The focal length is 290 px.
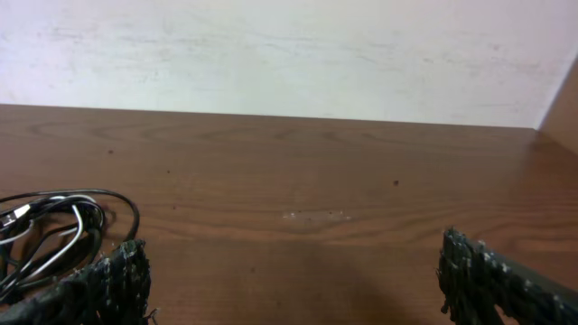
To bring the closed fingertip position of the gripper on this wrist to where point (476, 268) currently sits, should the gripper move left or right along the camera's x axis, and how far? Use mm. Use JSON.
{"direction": "right", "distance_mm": 49}

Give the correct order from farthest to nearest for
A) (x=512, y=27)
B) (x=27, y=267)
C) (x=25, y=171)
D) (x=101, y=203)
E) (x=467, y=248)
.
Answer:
1. (x=512, y=27)
2. (x=25, y=171)
3. (x=101, y=203)
4. (x=27, y=267)
5. (x=467, y=248)

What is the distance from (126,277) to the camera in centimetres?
8.5

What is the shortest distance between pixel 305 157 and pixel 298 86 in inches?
6.84

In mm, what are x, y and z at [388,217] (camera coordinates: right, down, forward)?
(125, 68, 358)

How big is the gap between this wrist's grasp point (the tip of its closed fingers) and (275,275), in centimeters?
20.1

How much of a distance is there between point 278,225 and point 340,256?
7.8cm

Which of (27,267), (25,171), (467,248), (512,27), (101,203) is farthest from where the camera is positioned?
(512,27)

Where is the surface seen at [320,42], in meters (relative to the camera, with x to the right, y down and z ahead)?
(0.061, -0.215, 0.530)

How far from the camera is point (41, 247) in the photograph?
297mm

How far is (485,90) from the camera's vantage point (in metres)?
0.573

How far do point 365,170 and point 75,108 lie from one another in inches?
22.98

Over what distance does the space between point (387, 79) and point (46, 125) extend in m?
0.639

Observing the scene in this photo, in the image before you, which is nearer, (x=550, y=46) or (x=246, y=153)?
(x=246, y=153)

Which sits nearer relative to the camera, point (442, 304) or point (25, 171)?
point (442, 304)

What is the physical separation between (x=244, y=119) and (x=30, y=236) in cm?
37.0

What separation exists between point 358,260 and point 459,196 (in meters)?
0.198

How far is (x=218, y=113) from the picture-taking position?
0.601 meters

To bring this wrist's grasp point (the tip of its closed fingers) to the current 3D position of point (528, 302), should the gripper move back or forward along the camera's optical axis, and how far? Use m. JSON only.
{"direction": "back", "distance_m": 0.035}

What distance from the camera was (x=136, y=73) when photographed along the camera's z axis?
0.560 m

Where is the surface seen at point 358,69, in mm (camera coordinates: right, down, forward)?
(137, -173, 554)

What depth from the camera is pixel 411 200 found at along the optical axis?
38.7cm

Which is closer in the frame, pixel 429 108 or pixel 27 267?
pixel 27 267

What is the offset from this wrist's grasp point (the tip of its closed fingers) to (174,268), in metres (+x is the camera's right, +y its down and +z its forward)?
(-0.108, 0.069, 0.188)

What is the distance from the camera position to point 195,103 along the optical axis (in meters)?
0.590

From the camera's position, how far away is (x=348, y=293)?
0.878 ft

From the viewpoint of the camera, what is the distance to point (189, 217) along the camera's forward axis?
0.344m
